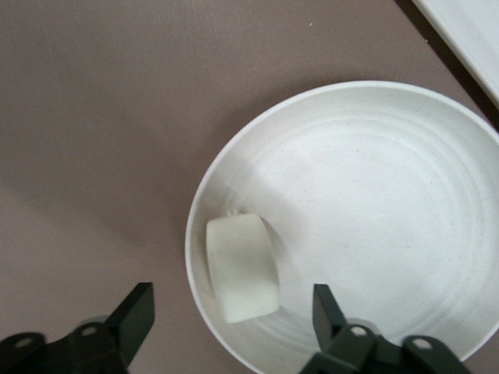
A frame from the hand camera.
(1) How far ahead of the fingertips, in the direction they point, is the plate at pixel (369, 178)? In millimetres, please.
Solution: 25 mm
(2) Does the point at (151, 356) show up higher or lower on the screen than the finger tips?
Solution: lower
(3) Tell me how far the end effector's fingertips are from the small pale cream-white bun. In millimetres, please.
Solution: 25 mm
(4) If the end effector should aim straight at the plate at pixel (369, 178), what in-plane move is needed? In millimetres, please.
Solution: 82 mm to the right, then 67 mm up
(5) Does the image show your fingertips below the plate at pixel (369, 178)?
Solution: yes
